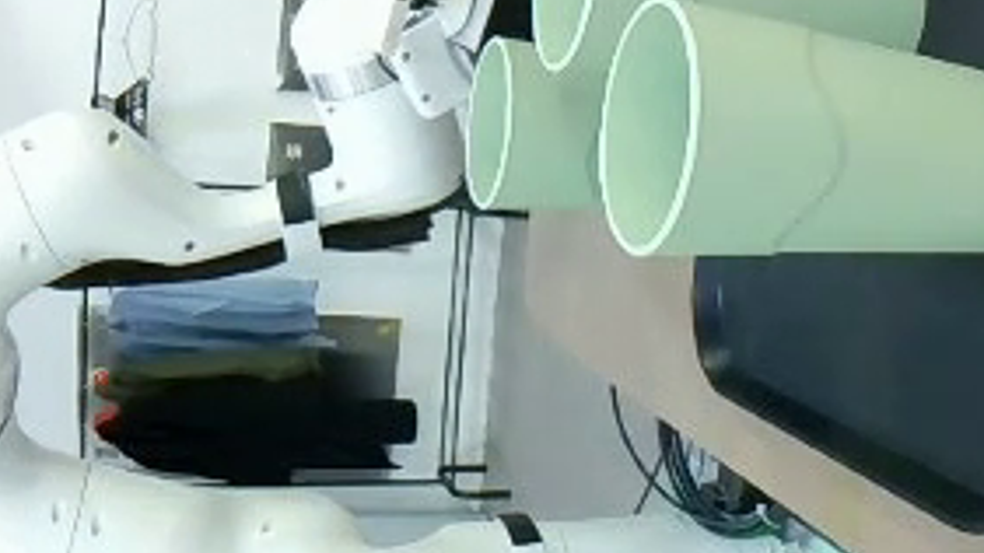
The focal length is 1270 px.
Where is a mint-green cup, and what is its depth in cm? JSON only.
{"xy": [761, 134], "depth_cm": 38.6}
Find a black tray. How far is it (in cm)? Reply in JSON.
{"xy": [926, 369], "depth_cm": 53.7}
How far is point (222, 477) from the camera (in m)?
4.187
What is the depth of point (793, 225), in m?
0.413
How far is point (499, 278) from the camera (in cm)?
441.5
